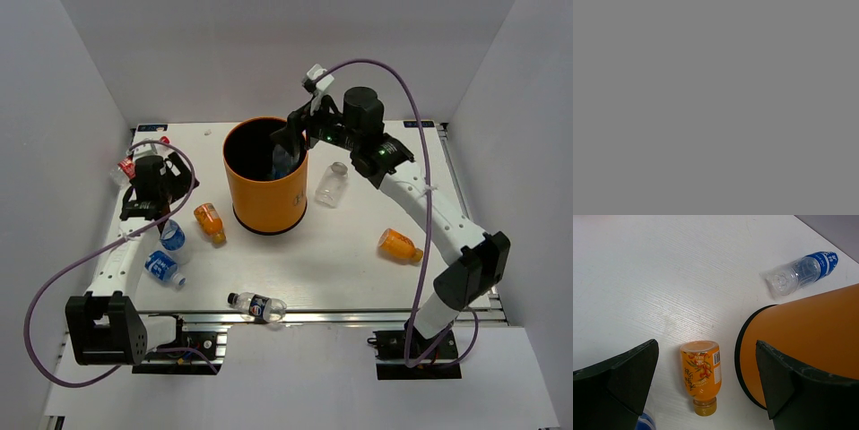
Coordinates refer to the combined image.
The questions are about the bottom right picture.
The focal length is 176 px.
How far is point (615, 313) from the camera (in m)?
0.286
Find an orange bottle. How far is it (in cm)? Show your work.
Pixel: (700, 378)
Endpoints: (698, 340), (708, 416)
Span in the image = sqrt((708 - 698)**2 + (416 - 340)**2) = 77 px
Physical span ~ 12.2 cm
Depth = focal length * physical span / span in the image = 176 * 12.2 / 77 = 27.9 cm
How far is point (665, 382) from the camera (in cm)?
30.1
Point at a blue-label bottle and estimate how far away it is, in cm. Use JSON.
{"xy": [801, 270], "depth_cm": 35.7}
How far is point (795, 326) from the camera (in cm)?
23.4
